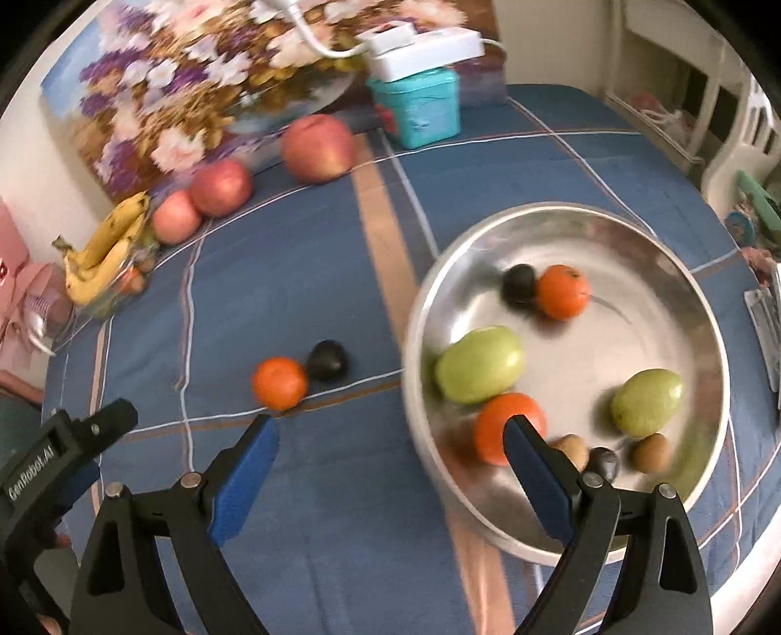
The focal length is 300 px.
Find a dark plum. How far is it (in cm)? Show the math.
Pixel: (328, 361)
Opposite edges: (326, 339), (326, 383)
Span in pixels = 383 − 339 = 44 px
Real span ≈ 2.8 cm
Distance from the camera = focal length × real span ÷ span in pixels = 300 × 2.8 ÷ 44 = 19.1 cm
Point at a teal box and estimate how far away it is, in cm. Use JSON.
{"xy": [420, 110], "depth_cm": 23.5}
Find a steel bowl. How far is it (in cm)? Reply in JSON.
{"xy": [602, 334], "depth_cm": 16.8}
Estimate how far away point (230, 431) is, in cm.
19.6
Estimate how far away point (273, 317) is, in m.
0.225
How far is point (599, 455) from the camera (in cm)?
12.8
